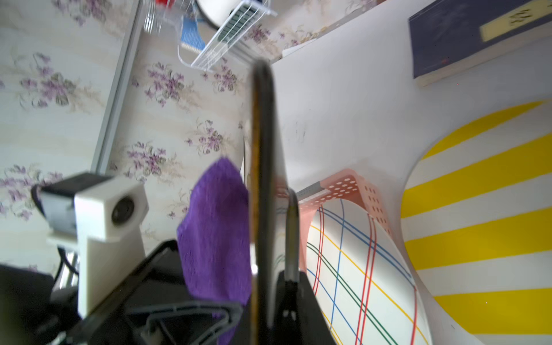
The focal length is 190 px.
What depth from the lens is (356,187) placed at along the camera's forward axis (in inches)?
12.67

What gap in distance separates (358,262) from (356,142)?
0.690 ft

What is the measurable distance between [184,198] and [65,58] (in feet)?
1.43

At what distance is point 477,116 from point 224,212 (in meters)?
0.34

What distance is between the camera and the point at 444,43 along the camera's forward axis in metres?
0.29

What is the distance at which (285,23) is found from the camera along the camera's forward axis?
0.57 m

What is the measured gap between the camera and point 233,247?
126mm

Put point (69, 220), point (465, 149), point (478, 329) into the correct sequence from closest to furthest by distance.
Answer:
1. point (69, 220)
2. point (478, 329)
3. point (465, 149)

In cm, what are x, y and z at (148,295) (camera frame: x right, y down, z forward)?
(-9.0, 8.0, 13.4)

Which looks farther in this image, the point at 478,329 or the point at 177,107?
the point at 177,107

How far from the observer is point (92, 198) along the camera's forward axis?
0.368 feet

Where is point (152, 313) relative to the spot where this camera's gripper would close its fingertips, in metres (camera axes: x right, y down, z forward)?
(-0.084, 0.037, 0.033)

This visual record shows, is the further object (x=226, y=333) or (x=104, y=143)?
(x=104, y=143)

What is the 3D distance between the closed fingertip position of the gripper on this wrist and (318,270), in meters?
0.31

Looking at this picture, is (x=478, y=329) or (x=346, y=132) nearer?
(x=478, y=329)

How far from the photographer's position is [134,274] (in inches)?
5.98

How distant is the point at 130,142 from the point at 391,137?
2.167 ft

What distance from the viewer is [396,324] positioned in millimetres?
214

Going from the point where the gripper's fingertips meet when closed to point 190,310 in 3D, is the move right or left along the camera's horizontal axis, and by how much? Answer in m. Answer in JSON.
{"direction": "left", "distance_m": 0.060}

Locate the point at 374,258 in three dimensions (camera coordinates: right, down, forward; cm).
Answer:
(12.0, 10.0, 24.1)

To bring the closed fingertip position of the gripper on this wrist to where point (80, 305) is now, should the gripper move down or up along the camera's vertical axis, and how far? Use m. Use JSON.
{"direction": "down", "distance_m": 0.029}

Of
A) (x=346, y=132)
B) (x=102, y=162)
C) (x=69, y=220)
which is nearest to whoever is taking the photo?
(x=69, y=220)

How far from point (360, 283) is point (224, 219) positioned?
233 millimetres

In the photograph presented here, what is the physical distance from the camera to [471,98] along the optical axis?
26.1 centimetres

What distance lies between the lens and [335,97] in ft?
1.46

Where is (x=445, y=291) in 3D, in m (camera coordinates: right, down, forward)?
(0.209, 0.139, 0.240)

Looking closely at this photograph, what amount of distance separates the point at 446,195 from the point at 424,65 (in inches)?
7.41
